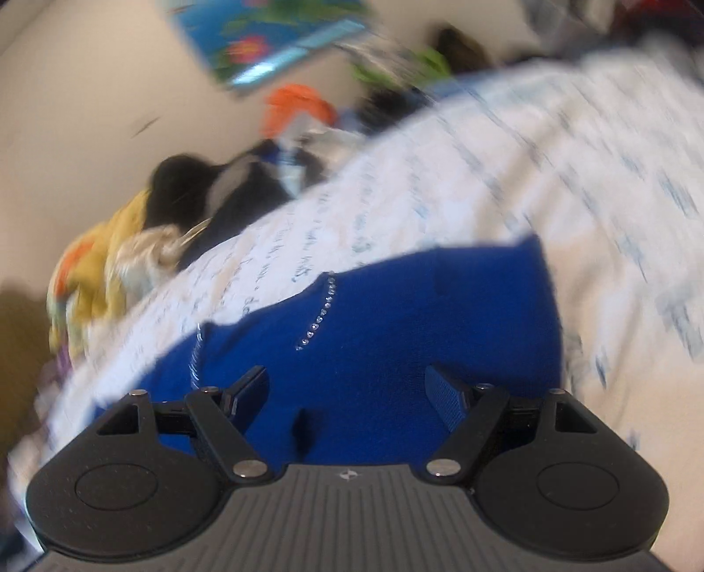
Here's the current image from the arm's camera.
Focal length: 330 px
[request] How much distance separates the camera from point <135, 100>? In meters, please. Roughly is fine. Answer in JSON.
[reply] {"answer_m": 1.51}
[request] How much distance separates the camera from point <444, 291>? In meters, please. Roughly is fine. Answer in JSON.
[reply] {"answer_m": 0.19}
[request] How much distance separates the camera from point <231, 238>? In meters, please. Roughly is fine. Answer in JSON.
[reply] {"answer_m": 0.60}
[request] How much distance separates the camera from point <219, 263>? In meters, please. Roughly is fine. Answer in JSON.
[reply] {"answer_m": 0.52}
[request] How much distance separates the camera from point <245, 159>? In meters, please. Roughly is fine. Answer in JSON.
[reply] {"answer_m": 0.95}
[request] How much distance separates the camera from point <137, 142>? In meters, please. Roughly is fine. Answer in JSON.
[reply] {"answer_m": 1.65}
